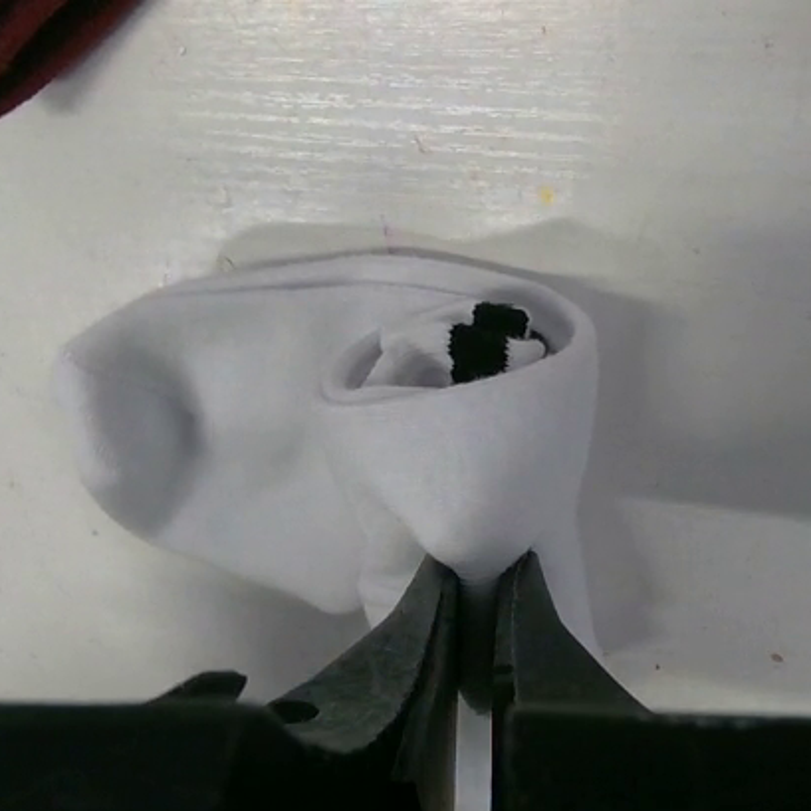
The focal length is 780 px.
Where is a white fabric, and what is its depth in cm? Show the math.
Position in the image: (240, 437)
Edge pixels: (58, 398), (584, 464)
Apparent size = sqrt((584 - 58)^2 + (464 - 398)^2) = 530 px
Actual size: about 10.4 cm
Depth = focal length * actual size / apparent size = 780 * 10.4 / 530 = 15.3 cm
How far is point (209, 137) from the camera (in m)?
0.145
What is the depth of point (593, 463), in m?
0.163
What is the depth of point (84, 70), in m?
0.143
